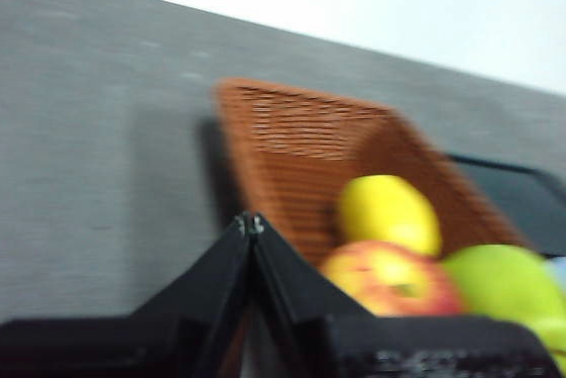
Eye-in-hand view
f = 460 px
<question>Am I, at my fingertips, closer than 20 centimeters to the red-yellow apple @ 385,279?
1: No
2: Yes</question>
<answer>2</answer>
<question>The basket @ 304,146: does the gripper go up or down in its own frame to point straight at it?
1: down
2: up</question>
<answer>1</answer>
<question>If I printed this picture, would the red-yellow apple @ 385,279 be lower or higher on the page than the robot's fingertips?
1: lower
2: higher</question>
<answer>1</answer>
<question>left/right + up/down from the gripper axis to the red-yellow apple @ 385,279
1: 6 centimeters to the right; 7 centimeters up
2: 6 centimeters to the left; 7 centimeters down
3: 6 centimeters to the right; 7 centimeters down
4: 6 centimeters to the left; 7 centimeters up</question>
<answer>3</answer>
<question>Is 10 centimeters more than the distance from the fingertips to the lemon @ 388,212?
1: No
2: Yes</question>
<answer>1</answer>
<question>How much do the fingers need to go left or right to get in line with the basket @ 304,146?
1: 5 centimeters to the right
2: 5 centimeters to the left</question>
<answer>1</answer>
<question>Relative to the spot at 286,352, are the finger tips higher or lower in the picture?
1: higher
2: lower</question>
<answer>1</answer>
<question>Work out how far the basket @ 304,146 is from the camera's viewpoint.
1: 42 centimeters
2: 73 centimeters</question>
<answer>1</answer>
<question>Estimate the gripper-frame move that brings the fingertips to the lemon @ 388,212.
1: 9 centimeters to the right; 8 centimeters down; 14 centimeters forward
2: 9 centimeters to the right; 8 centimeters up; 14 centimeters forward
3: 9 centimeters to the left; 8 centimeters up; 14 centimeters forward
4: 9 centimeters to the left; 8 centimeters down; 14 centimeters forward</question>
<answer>1</answer>
